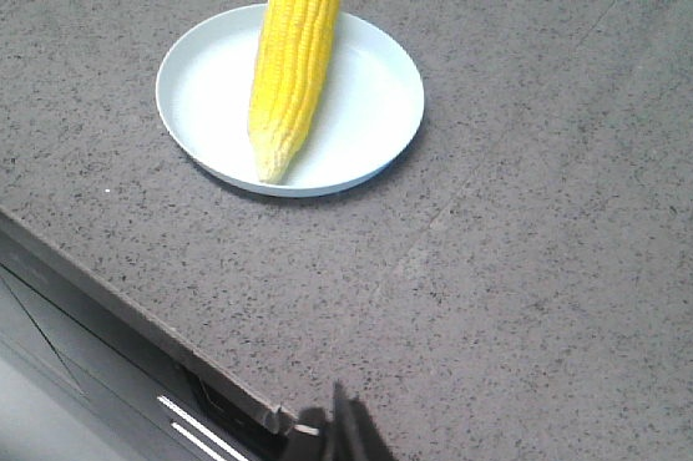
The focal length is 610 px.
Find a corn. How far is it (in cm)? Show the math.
Pixel: (294, 50)
Endpoints: (254, 82), (319, 94)
Size in the image = √((319 - 254)² + (94 - 82)²) = 66 px
True size ≈ 4.3 cm
Depth = focal length · true size / size in the image = 610 · 4.3 / 66 = 39.7 cm
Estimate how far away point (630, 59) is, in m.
0.501
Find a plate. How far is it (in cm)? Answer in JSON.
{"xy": [369, 112], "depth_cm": 44.2}
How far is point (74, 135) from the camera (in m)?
0.416
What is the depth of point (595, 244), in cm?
39.7
